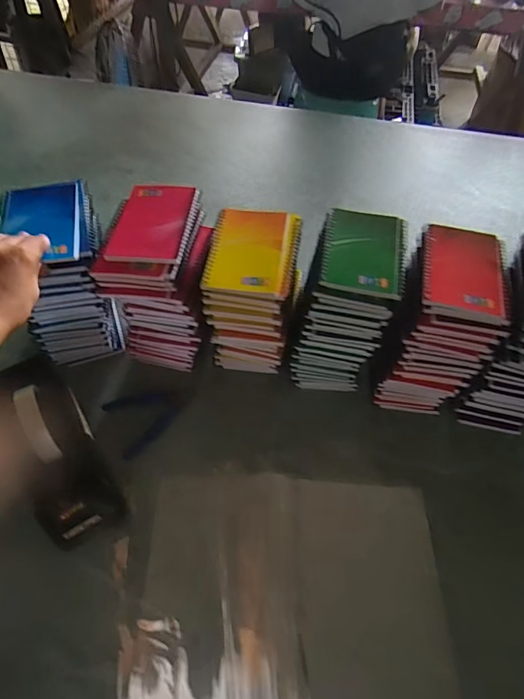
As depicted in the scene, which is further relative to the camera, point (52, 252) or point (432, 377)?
point (432, 377)

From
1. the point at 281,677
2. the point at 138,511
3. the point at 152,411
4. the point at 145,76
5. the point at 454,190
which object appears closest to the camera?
the point at 281,677

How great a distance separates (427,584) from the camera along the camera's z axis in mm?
451

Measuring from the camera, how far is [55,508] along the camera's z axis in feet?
1.382

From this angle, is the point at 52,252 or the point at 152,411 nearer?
the point at 52,252

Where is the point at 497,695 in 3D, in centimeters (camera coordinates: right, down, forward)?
(22.9, 33.6, 39.9)

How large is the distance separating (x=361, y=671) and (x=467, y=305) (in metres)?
0.389

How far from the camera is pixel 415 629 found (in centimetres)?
43.6

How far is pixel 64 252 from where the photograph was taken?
442 millimetres

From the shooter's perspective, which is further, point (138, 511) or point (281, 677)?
point (138, 511)

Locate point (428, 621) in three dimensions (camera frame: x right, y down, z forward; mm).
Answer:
(177, 289, 438)

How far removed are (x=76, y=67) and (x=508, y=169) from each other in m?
2.346

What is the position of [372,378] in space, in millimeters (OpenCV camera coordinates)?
(155, 41, 578)

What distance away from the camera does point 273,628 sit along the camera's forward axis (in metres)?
0.422

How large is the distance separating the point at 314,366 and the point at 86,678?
1.353ft

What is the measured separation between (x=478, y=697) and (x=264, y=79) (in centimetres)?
245.9

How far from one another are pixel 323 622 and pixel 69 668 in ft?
0.841

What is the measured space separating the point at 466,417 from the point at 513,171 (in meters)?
0.710

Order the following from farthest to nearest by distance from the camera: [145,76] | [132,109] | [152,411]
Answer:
[145,76]
[132,109]
[152,411]

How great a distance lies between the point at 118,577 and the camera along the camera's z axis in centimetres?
44.6

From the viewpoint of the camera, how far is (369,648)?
0.432m

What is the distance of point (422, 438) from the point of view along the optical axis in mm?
546

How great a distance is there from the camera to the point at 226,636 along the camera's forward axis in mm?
404
